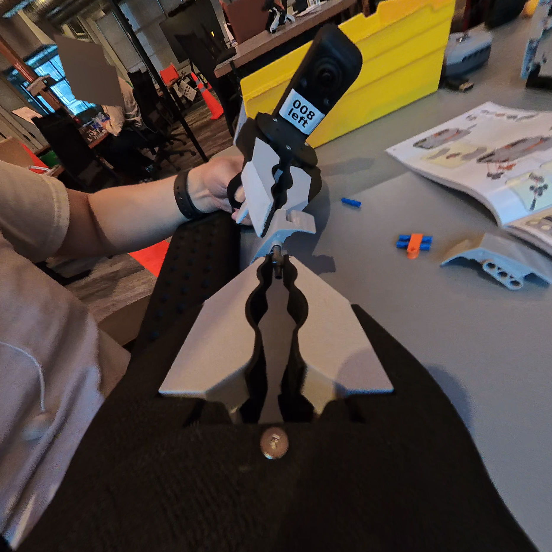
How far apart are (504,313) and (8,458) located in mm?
336

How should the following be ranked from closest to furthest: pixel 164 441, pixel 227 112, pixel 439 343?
pixel 164 441, pixel 439 343, pixel 227 112

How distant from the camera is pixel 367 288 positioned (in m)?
0.187

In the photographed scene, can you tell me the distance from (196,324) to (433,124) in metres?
0.378

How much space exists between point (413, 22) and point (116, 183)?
278.0 centimetres

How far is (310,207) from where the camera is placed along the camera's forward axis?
287 millimetres

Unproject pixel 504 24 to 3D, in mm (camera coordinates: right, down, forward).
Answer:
(403, -443, 415)

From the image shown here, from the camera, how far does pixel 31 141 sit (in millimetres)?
4679

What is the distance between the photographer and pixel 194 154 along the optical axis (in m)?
3.410

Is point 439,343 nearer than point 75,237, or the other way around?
point 439,343

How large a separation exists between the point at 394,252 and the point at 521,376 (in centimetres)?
10.9

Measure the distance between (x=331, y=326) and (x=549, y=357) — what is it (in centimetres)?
13.0

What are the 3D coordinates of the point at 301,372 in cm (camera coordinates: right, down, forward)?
(0.8, 2.9, 7.1)

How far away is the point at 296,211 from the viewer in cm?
16.6

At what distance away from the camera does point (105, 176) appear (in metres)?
2.252

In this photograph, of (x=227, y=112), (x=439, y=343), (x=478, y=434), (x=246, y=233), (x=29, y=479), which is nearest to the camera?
(x=478, y=434)

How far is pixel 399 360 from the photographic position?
0.235ft

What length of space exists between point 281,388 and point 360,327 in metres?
0.102

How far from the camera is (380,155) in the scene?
302 mm

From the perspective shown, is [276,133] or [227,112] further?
[227,112]

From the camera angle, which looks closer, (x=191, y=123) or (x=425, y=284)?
(x=425, y=284)

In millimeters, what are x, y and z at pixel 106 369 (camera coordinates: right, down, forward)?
(-171, 95, 244)

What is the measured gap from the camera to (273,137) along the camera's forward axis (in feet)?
0.729
